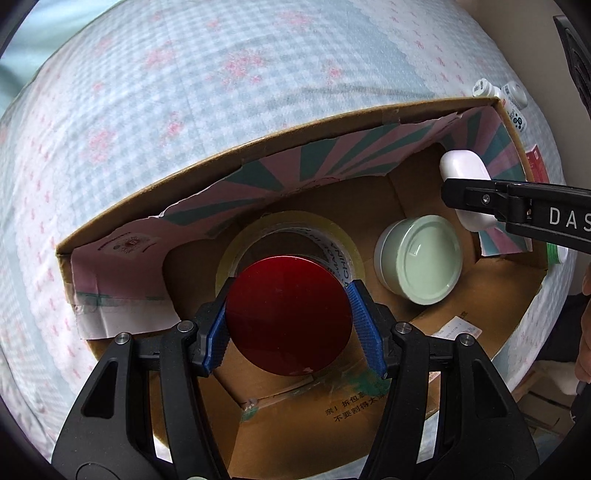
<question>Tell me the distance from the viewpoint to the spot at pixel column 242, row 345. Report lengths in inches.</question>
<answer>Looks like 3.7 in.</answer>
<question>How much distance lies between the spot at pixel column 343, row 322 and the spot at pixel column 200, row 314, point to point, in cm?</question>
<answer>It comes to 6.3 cm.</answer>
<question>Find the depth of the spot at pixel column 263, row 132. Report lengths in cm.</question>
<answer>Estimated at 17.8 cm.</answer>
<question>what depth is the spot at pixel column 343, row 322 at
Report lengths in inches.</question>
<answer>It's 3.7 in away.</answer>
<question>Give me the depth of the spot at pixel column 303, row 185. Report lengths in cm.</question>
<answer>It's about 15.0 cm away.</answer>
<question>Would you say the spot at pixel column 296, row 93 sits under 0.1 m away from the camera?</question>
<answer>no</answer>
